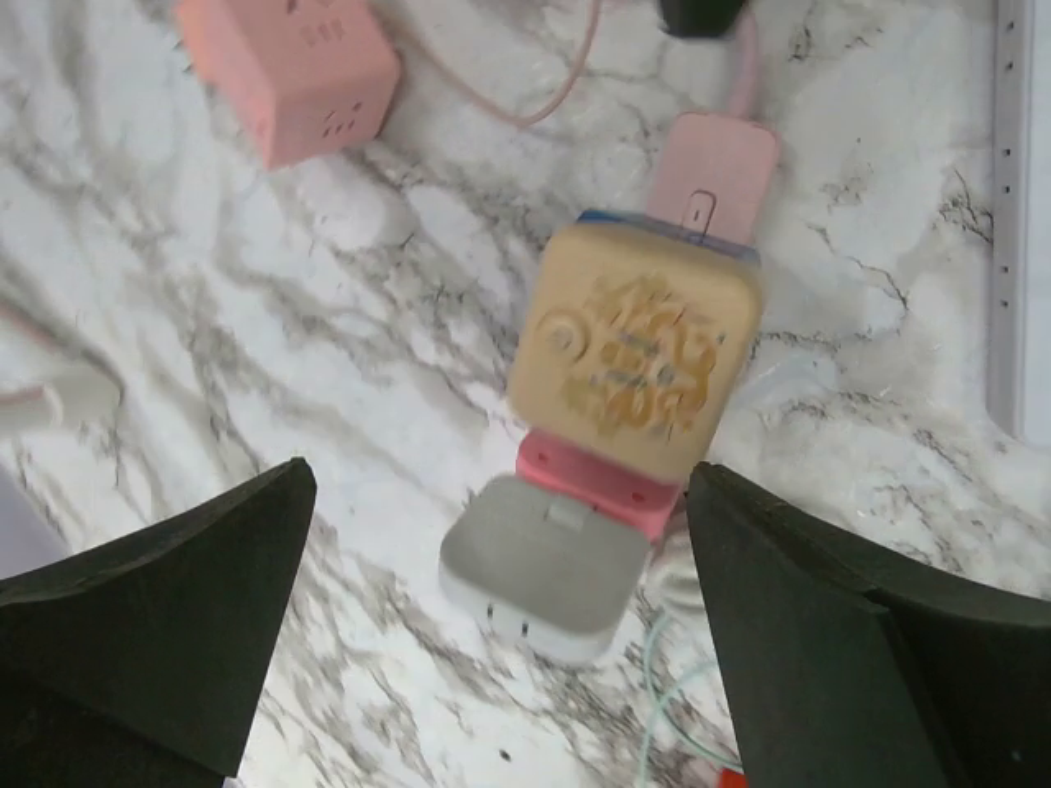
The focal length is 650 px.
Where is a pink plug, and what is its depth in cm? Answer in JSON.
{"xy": [307, 69], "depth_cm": 25.6}
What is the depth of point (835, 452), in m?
0.292
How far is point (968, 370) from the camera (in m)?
0.267
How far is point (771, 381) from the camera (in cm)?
29.4
